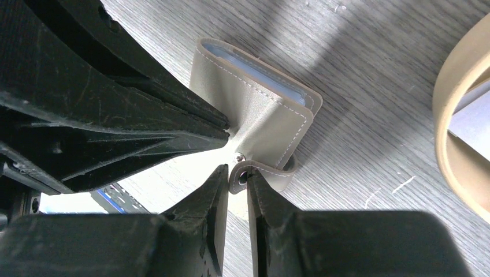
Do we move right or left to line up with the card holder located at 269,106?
right
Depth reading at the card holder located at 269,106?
around 4.8 inches
